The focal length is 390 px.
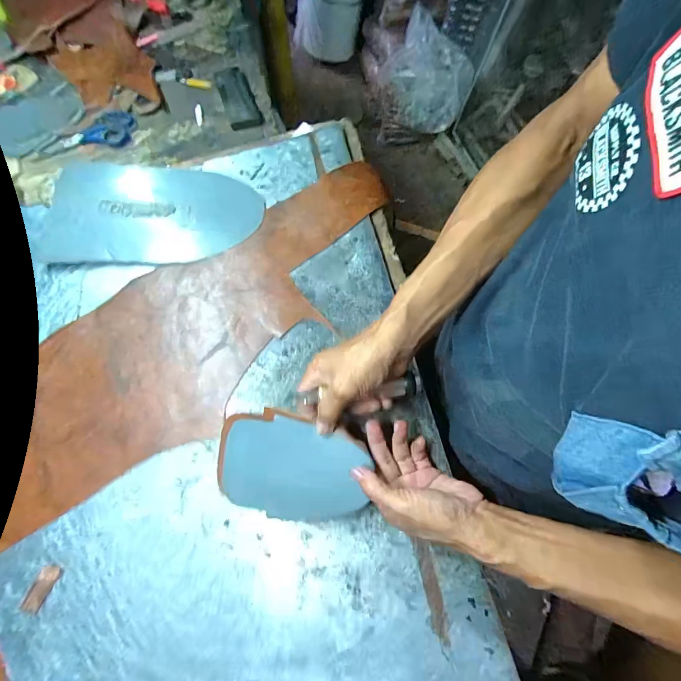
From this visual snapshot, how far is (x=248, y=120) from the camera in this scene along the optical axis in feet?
2.156

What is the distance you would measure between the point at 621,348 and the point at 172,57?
95.1 centimetres

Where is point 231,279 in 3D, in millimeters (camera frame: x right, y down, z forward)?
(-148, -83, 530)

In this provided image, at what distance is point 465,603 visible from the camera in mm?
381

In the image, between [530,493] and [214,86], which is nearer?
[530,493]

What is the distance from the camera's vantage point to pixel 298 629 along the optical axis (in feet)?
1.251

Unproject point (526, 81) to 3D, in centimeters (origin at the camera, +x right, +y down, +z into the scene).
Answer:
(77.8, -108.2, 163.4)

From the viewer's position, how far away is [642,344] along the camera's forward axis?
20.9 cm

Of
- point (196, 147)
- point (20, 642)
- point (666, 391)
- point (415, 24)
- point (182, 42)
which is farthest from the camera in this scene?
point (415, 24)

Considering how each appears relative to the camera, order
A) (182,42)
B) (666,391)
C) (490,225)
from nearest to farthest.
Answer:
(666,391) → (490,225) → (182,42)

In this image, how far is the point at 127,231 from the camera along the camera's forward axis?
556mm

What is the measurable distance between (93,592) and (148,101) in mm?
738

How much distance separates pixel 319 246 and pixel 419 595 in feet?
1.379

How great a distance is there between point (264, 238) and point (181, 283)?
0.422ft

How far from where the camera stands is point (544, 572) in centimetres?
30.6

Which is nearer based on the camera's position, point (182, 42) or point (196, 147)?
point (196, 147)

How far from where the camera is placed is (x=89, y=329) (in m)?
0.514

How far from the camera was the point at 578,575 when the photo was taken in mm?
299

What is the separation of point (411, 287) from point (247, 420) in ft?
0.738

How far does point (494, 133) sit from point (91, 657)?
2.035 meters

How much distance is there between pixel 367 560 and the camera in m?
0.399

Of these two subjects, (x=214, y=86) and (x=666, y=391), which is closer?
(x=666, y=391)

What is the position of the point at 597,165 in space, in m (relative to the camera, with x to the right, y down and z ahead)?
(0.155, -0.106, 0.236)
